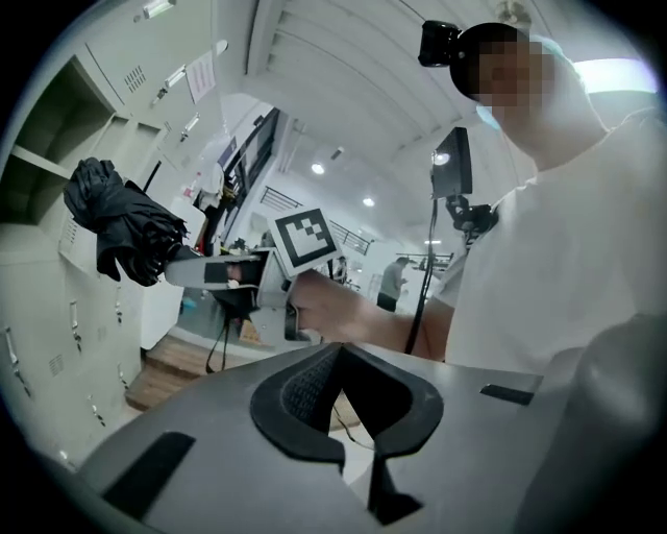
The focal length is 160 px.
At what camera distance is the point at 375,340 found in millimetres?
198

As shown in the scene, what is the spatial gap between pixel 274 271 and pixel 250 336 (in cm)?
155.6

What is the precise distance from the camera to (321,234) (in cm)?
16.0

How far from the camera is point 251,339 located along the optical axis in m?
1.34

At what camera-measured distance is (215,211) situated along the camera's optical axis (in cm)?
147.6

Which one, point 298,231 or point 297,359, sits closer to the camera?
point 297,359

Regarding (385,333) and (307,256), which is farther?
(385,333)

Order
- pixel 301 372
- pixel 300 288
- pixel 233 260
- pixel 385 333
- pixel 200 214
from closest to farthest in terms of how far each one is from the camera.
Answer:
pixel 301 372 < pixel 233 260 < pixel 300 288 < pixel 385 333 < pixel 200 214

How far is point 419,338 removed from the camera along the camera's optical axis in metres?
0.21

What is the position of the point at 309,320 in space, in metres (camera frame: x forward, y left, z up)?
(0.184, 0.032, -0.067)

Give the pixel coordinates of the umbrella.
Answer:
(121, 225)

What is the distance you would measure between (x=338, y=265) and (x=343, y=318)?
3757 mm

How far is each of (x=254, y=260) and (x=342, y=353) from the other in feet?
0.37

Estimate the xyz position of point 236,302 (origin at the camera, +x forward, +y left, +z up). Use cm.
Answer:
(14.6, 10.4, -3.9)

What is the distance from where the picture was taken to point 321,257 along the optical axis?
157 millimetres

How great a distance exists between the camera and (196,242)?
1.05 meters

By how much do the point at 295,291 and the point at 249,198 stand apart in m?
5.46

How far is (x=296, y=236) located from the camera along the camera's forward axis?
149 mm
